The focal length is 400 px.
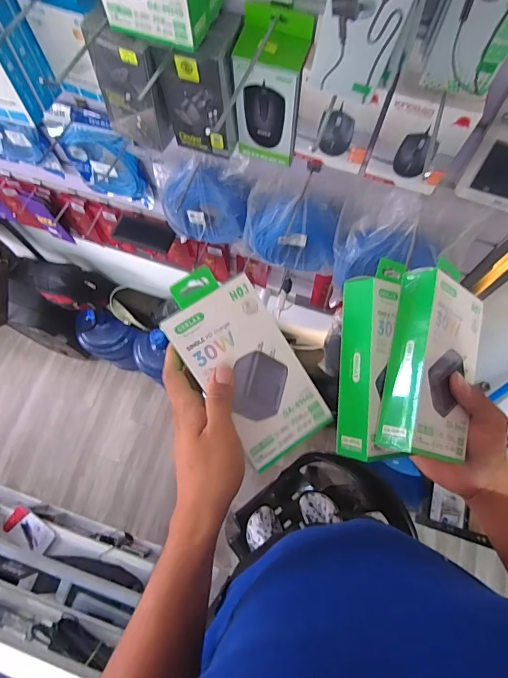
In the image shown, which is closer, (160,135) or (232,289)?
(232,289)

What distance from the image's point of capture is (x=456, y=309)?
1.244 feet

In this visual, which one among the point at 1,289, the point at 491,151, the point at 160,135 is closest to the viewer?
the point at 491,151

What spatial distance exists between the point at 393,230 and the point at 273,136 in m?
0.23

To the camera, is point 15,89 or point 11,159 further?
point 11,159

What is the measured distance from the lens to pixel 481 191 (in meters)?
0.53

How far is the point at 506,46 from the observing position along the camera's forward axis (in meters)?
0.32

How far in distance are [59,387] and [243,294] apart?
173.8 cm

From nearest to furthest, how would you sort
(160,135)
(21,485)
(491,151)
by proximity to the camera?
(491,151) → (160,135) → (21,485)

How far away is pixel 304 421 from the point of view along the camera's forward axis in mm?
389

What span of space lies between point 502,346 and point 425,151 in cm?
81.9

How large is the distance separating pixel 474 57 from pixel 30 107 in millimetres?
534

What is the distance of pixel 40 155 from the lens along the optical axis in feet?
2.71

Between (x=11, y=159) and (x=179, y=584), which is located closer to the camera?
(x=179, y=584)

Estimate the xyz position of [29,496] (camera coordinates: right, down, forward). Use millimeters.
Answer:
(-957, 671, 1741)

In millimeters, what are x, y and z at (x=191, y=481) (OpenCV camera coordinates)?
(-53, 119, 341)

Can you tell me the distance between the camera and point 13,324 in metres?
1.55

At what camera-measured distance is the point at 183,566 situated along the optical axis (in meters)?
0.33

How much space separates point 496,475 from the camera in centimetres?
38.6

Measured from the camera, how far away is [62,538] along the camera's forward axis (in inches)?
55.08

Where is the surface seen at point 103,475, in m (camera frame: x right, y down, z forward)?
(-0.653, 0.589, 1.764)

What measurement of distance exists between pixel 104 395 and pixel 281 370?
1.65 metres

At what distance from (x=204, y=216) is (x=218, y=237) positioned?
0.06m
